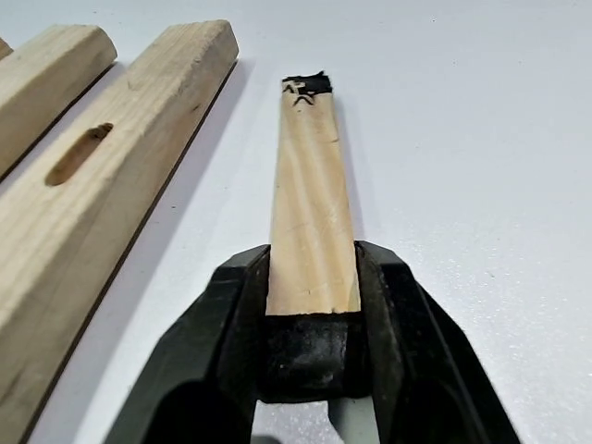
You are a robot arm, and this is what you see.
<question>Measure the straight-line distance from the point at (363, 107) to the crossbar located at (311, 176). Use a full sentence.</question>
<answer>From the point at (363, 107) to the crossbar located at (311, 176) it is 2.9 inches.</answer>
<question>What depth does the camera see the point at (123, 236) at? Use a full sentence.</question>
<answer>The point at (123, 236) appears at a camera distance of 4.5 inches.</answer>
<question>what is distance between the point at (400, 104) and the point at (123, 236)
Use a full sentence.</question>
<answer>The Euclidean distance from the point at (400, 104) to the point at (123, 236) measures 6.1 inches.</answer>
